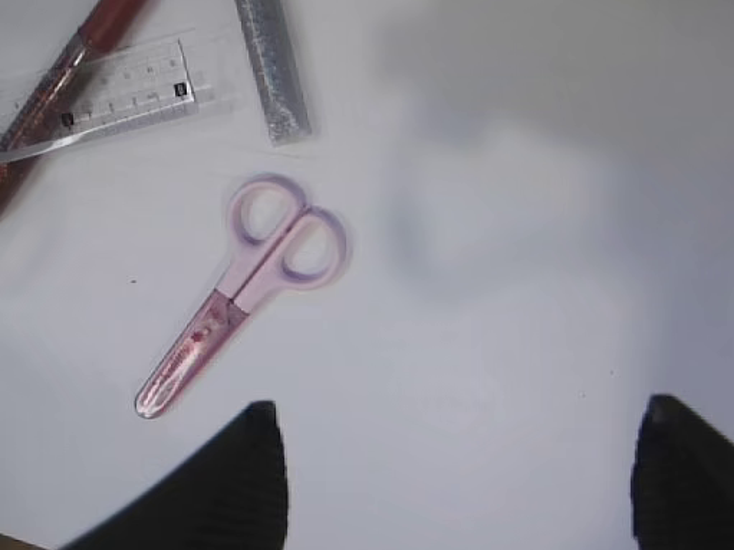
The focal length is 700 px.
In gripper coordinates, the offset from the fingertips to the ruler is 5 inches left, 1 inch up and 8 inches forward.
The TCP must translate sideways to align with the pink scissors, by 3 inches left.
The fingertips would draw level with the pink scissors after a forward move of 7 inches.
